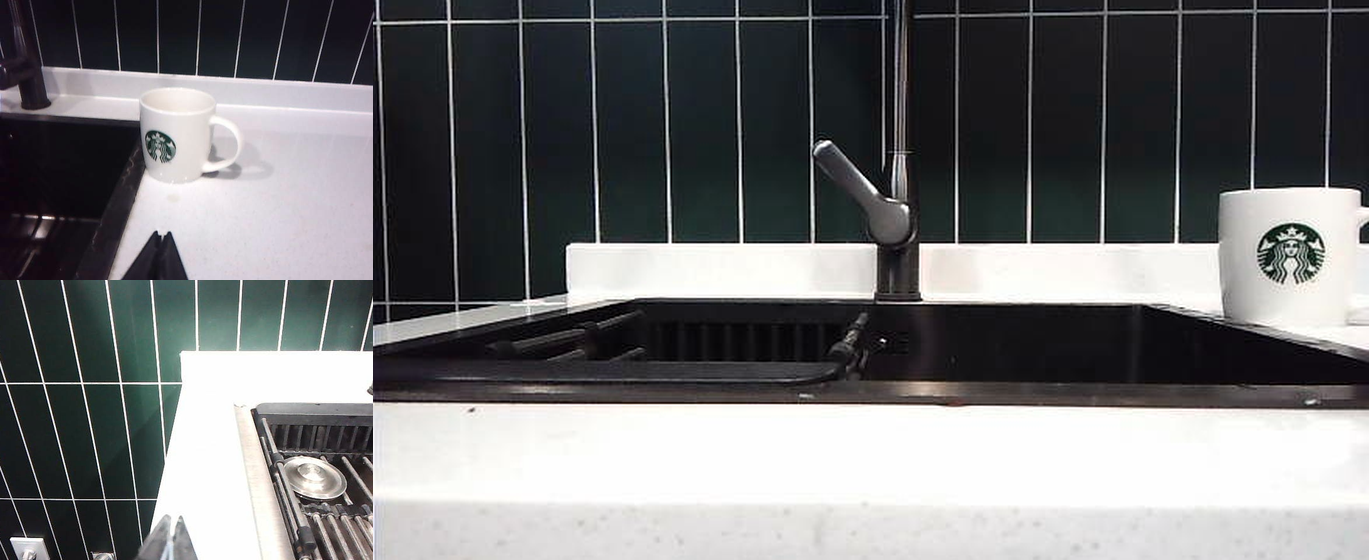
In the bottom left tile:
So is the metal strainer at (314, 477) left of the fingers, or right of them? right
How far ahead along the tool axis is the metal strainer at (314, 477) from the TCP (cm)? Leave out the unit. 22.2
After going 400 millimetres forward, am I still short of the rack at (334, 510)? No
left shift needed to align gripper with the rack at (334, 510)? No
